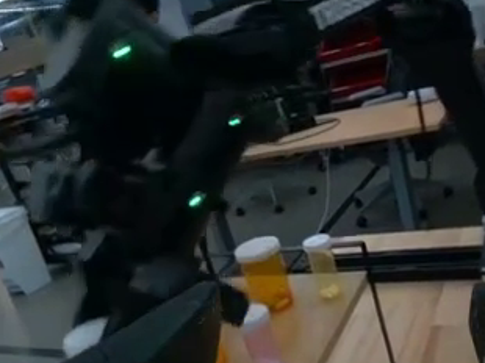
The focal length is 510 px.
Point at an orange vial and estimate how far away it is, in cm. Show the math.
Location: (260, 251)
Edge pixels: (254, 238), (273, 312)
Size in the image = sqrt((273 - 254)^2 + (312 - 238)^2) = 76 px
True size: about 7.7 cm
Distance from the camera = focal length * true size / size in the image = 510 * 7.7 / 76 = 51.7 cm
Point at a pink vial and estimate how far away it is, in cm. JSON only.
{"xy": [266, 349], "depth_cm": 38.8}
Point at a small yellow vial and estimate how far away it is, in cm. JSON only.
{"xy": [315, 243], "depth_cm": 48.1}
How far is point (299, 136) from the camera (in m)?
2.67
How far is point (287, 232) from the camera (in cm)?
342.1
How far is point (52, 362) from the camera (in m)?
2.61
